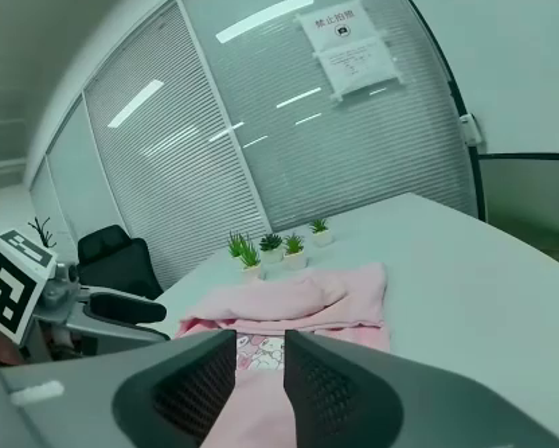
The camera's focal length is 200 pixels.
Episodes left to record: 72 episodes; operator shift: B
Is it the case that point column 172, row 160 lies farther from the camera than point column 282, row 265? Reply YES or NO.
Answer:
YES
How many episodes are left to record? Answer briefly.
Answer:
72 episodes
Which lies at the greater depth: the shirt at column 303, row 299 or point column 235, row 57?
Answer:
Point column 235, row 57
Point column 195, row 69 nearer to the lens than point column 331, row 324? Reply YES or NO.
Answer:
NO
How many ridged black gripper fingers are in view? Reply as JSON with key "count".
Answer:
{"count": 2}
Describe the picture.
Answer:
A gripper's view of a white table with pink fabric and small potted plants on it, in an office with glass walls and blinds.
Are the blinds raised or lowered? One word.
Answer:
Lowered
